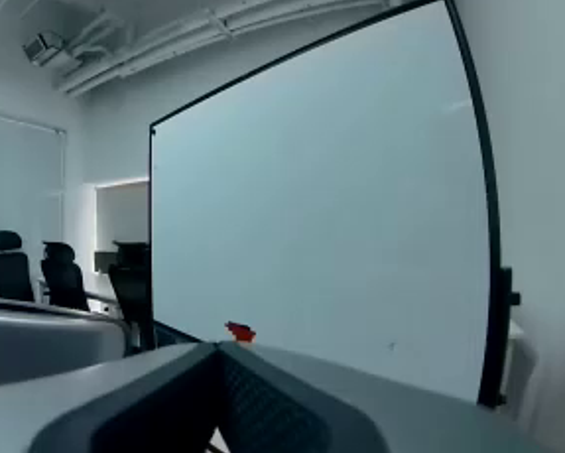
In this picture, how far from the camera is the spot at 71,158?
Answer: 8.3 feet
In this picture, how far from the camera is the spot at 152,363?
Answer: 0.3 feet
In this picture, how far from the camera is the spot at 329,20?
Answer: 6.8 feet
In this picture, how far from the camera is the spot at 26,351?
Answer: 0.3 feet
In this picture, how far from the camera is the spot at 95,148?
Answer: 8.6 feet
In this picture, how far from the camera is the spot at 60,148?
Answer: 8.0 feet
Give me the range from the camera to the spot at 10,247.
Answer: 6.2 feet
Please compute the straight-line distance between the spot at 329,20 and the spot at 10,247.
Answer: 10.8 feet
